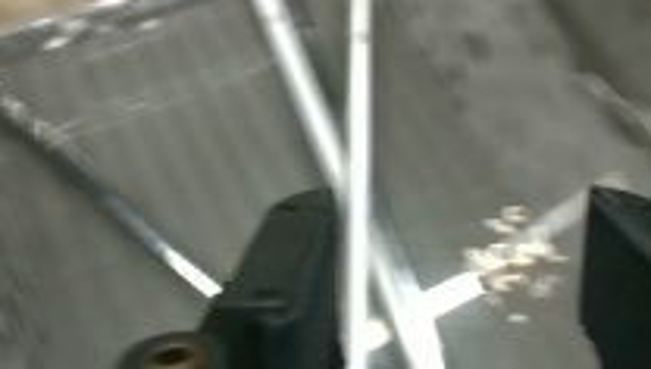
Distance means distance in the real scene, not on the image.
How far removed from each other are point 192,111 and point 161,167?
0.024 m

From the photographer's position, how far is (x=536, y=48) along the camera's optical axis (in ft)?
0.609

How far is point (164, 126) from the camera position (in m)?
0.234

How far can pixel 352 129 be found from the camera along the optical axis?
0.234m

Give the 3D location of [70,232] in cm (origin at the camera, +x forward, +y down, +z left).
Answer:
(21.5, 1.5, 7.6)

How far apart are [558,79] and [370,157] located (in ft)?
0.224

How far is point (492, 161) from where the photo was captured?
0.750 ft

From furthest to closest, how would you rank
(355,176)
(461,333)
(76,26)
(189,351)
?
(76,26) > (355,176) > (461,333) > (189,351)

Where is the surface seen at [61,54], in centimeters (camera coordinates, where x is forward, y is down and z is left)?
(24.7, -4.5, 9.0)

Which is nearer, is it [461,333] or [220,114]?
[461,333]

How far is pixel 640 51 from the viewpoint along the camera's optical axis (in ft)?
0.710

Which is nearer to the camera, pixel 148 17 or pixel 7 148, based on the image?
pixel 7 148

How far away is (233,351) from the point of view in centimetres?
7.2

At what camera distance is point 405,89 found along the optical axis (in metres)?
0.244

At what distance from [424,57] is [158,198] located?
0.106 meters

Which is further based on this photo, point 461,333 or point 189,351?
point 461,333

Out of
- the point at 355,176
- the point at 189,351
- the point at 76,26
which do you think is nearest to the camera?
the point at 189,351

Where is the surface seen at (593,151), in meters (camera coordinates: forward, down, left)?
(0.202, -0.010, -0.083)

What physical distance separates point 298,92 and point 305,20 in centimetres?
3.5

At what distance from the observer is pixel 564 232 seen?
0.217 m

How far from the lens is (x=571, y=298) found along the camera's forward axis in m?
0.207

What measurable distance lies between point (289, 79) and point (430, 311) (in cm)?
9.5

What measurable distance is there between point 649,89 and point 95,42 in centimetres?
19.2
